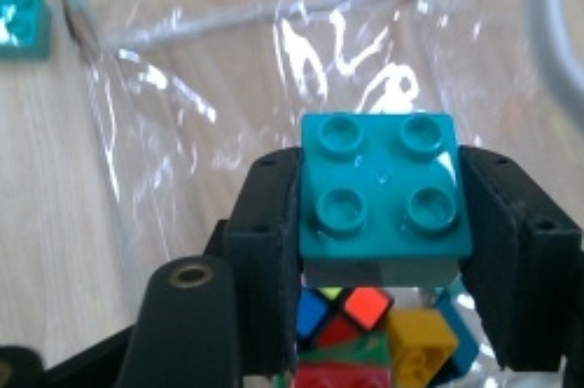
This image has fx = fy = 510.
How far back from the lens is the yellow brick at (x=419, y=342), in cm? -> approximately 20.6 centimetres
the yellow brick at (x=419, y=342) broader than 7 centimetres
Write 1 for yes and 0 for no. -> 0
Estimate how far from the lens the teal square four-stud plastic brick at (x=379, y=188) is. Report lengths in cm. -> approximately 9.7 centimetres
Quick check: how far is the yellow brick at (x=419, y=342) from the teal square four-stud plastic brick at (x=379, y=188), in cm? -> approximately 13.3 centimetres
